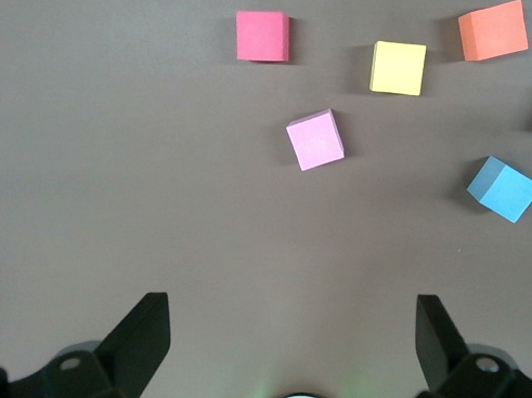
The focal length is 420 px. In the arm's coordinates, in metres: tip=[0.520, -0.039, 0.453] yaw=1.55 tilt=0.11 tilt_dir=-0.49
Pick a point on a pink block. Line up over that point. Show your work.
Pink block: at (313, 134)
Going straight down, the gripper lands at: (325, 152)
Error right in the image ~ -0.015 m
Error up in the image ~ 0.023 m
Image right, in the arm's axes = (cos(yaw), sin(yaw)) = (cos(1.55), sin(1.55)) = (0.021, 1.000)
Image up, in the arm's axes = (-sin(yaw), cos(yaw)) = (-1.000, 0.021)
Move = error right * image right + error up * image up = -0.015 * (0.021, 1.000) + 0.023 * (-1.000, 0.021) = (-0.023, -0.015) m
New position = tip + move = (0.520, -0.039) + (-0.023, -0.015) = (0.497, -0.054) m
Length of the move = sqrt((-0.023)**2 + (-0.015)**2) = 0.027 m
Already lined up (within 0.02 m)? 0.027 >= 0.02, so no
